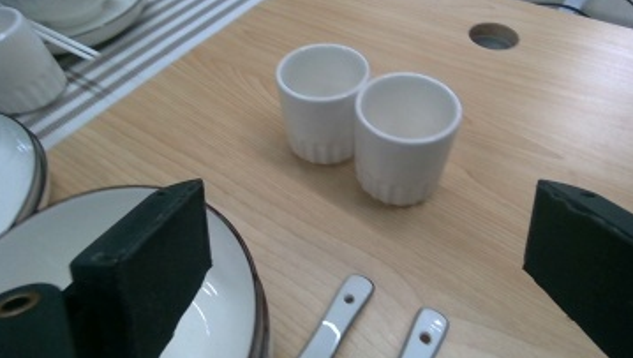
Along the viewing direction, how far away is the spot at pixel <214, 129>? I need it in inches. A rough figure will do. 13 in
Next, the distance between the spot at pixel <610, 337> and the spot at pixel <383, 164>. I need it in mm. 166 mm
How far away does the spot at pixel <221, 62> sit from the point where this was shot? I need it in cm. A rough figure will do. 38 cm
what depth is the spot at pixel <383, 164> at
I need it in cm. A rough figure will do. 23 cm
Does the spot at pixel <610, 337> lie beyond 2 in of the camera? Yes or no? yes
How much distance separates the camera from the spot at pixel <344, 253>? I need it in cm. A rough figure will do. 25 cm
